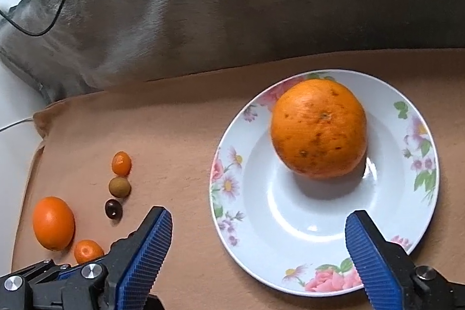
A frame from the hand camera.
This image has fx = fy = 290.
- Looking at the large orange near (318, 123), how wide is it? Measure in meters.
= 0.069
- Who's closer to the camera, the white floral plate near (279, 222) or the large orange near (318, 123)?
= large orange
